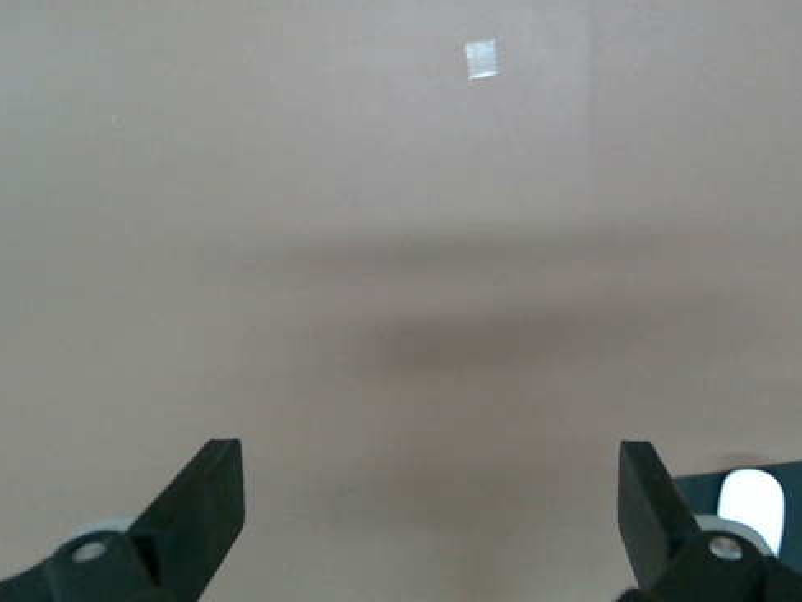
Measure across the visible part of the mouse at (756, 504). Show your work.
Real size ≈ 6.7 cm
Edges: (724, 480), (783, 524)
Apparent size = √((783 − 724)² + (524 − 480)²) = 74 px
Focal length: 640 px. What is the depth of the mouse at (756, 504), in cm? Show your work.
Depth = focal length × real size ÷ apparent size = 640 × 6.7 ÷ 74 = 57.9 cm
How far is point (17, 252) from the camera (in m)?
0.58
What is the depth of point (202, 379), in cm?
58.9
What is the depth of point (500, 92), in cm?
54.8
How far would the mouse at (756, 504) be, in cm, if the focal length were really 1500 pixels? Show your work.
Depth = focal length × real size ÷ apparent size = 1500 × 6.7 ÷ 74 = 135.8 cm
